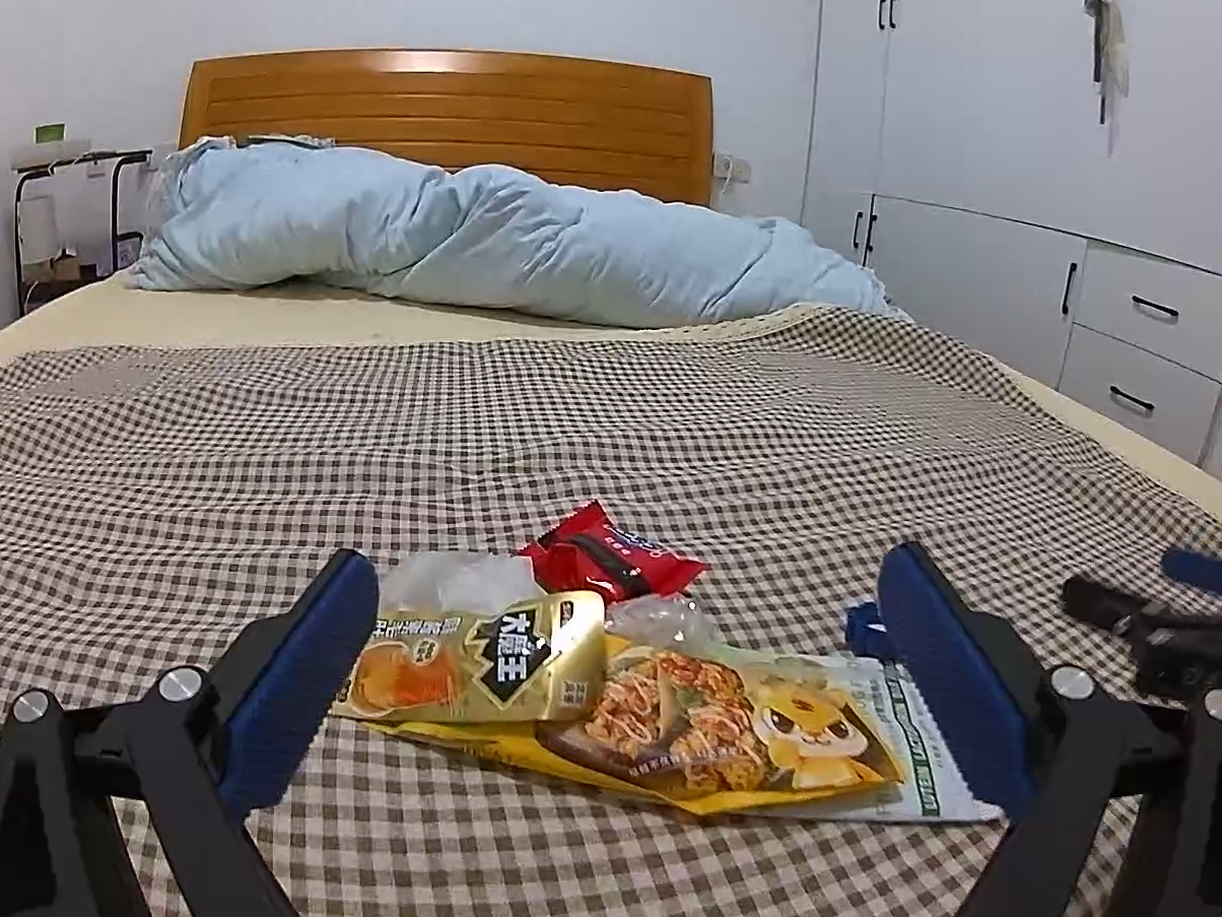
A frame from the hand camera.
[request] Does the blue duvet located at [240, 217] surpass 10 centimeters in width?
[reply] yes
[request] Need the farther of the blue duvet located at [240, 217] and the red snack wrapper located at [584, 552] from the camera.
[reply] the blue duvet
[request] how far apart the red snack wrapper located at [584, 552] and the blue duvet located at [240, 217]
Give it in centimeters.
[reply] 102.9 centimeters
